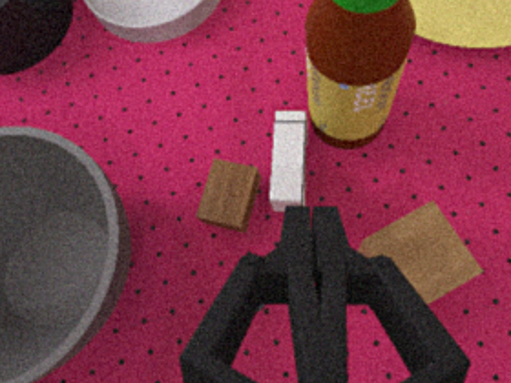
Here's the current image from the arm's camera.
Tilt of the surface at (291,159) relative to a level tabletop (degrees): 0
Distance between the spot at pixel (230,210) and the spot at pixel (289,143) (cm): 4.9
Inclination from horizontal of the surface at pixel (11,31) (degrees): 90
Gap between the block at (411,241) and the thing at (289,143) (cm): 3.7
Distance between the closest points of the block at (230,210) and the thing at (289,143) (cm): 0.9
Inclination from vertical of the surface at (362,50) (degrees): 23
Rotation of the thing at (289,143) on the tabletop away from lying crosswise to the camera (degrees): 86
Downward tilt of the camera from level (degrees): 72
